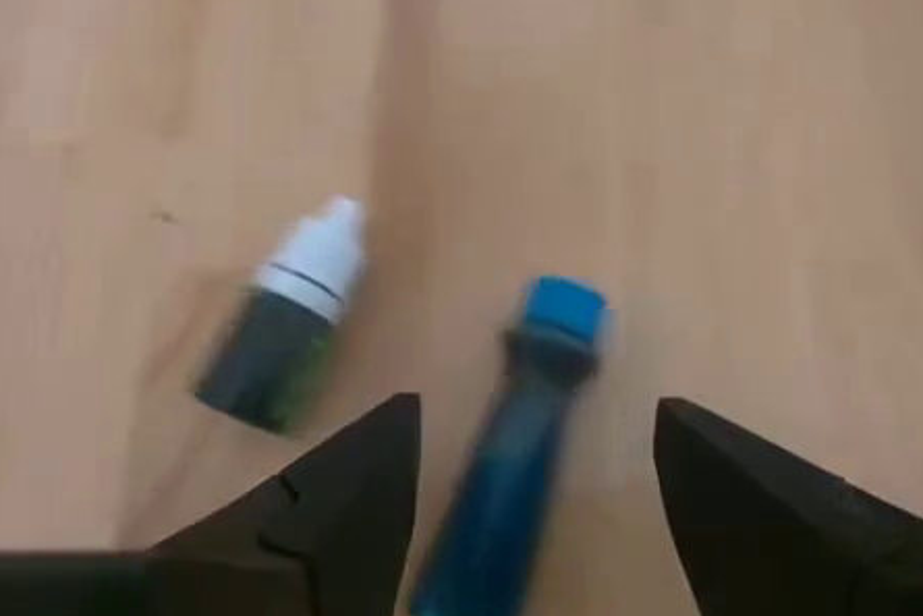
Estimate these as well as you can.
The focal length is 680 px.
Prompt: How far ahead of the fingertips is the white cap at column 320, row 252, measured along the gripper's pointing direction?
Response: The fingertips would draw level with the white cap at column 320, row 252 after a forward move of 3.1 cm.

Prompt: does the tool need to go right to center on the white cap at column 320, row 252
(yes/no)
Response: no

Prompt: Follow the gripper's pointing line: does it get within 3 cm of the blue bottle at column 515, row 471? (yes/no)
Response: yes

